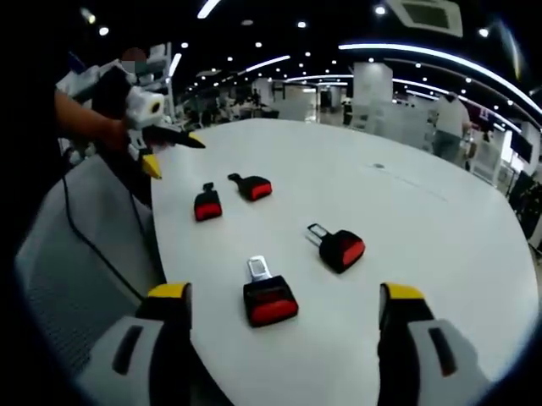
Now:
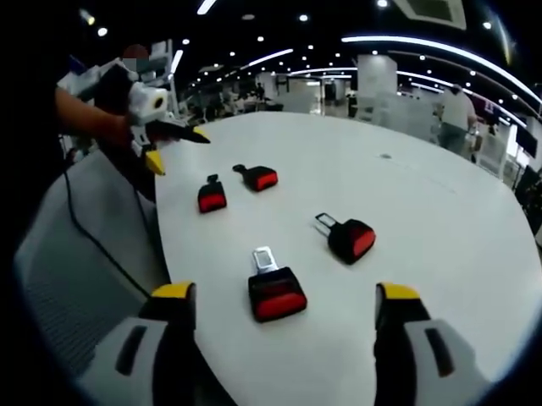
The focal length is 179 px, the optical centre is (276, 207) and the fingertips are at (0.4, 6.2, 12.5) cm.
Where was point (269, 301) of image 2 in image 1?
[263, 307]
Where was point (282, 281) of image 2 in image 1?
[275, 288]
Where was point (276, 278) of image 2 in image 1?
[270, 286]
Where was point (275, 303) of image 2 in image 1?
[269, 309]
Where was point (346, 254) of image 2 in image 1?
[336, 263]
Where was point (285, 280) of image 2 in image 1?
[279, 288]
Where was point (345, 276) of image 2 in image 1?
[335, 284]
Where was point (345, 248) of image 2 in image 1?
[335, 258]
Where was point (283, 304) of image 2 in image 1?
[276, 311]
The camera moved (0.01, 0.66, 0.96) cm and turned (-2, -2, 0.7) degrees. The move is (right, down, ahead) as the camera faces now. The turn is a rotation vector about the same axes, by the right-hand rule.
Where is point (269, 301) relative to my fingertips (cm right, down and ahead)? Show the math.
Same point in image 1: (263, 307)
Lens distortion: too large to triangulate
Depth by eye ≈ 14.4 cm
Right of the camera ≈ -0.7 cm
Down from the camera ≈ 8.5 cm
From the fingertips = (right, down, depth) - fingertips = (-0.7, 8.5, 14.4) - (0.4, 6.2, 12.5) = (-1.1, 2.3, 1.9) cm
Between the fingers? no
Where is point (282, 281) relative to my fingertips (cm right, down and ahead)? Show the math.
Same point in image 1: (275, 288)
Lens distortion: small
Without the rotation = (275, 288) rotated by (2, 2, -0.7) degrees = (282, 281)
Shift in x = 282 - 282 = 0 px, too small to triangulate
Depth by eye ≈ 16.1 cm
Right of the camera ≈ 0.5 cm
Down from the camera ≈ 7.1 cm
From the fingertips = (right, down, depth) - fingertips = (0.5, 7.1, 16.1) - (0.4, 6.2, 12.5) = (0.1, 0.9, 3.6) cm
Between the fingers? no
